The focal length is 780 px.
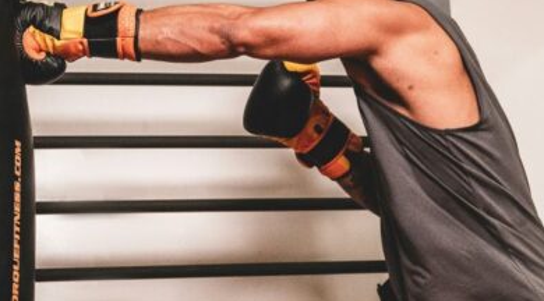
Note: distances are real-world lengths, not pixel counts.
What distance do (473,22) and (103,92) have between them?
119cm

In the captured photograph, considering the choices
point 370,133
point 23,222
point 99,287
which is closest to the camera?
point 23,222

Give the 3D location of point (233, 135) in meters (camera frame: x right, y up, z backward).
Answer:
(-0.11, 0.04, -2.24)

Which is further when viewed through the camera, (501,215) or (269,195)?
(269,195)

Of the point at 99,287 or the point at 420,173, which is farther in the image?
the point at 99,287

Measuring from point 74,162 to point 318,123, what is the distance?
73 centimetres

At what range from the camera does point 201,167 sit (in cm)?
228

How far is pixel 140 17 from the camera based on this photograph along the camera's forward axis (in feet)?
4.78

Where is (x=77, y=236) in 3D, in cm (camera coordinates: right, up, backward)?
(-54, -24, -219)

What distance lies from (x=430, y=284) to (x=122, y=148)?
0.97 meters

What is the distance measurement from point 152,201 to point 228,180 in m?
0.28

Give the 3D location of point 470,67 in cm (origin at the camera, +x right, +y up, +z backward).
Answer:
(41, 17, -158)

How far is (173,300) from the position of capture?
220cm

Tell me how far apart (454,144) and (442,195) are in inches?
4.2

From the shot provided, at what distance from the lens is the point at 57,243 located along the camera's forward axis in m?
2.18

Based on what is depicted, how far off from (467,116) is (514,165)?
0.14 m

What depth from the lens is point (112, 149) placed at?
2.24 meters

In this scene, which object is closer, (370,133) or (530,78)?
(370,133)

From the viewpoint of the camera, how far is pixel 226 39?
147cm

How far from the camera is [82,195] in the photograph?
7.22ft

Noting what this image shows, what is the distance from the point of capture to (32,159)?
1432mm

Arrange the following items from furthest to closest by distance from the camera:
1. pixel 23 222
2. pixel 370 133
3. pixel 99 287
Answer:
pixel 99 287 > pixel 370 133 > pixel 23 222

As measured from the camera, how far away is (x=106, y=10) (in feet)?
4.72
